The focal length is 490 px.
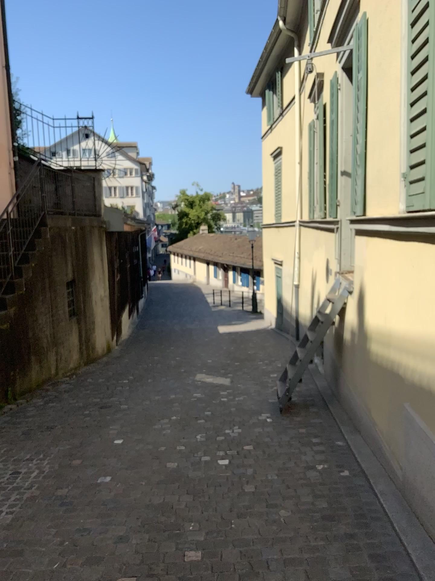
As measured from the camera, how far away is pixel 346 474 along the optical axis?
138 inches

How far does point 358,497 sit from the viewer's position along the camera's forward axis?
315cm

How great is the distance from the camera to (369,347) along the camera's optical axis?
12.9 feet

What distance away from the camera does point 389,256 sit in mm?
3279

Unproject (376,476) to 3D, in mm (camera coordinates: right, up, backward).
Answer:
(1080, -1284, -3340)

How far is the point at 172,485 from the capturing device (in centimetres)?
347

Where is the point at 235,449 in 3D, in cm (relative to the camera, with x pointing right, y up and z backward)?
(15, -136, -415)

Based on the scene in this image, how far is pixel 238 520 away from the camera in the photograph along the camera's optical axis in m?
2.94

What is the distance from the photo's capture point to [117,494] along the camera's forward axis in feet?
11.0

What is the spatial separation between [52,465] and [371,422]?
8.49 feet

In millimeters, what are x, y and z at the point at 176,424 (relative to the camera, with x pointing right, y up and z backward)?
(-424, -1378, -4965)

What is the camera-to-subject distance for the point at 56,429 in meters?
5.00

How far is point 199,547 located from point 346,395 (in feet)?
8.24

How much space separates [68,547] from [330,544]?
1.45 meters

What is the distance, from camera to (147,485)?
11.4 feet
